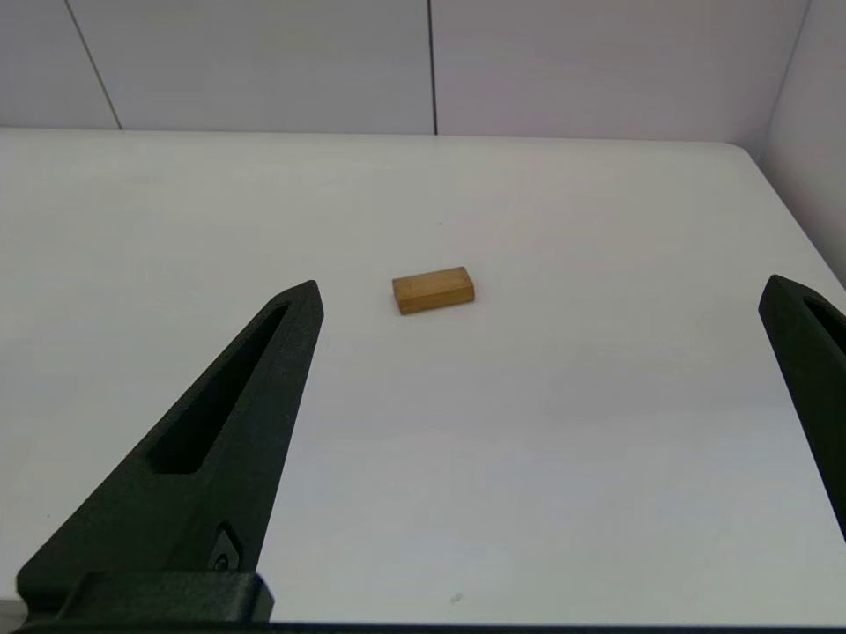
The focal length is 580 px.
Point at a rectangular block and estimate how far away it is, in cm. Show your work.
Position in the image: (436, 289)
Opposite edges: (396, 297), (471, 282)
Span in pixels = √((471 - 396)² + (297 - 282)²) = 76 px
Real span ≈ 6.0 cm
Depth = focal length · real span / span in pixels = 580 · 6.0 / 76 = 45.8 cm
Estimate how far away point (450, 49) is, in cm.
61.3
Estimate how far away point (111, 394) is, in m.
0.385
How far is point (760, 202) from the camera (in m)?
0.583
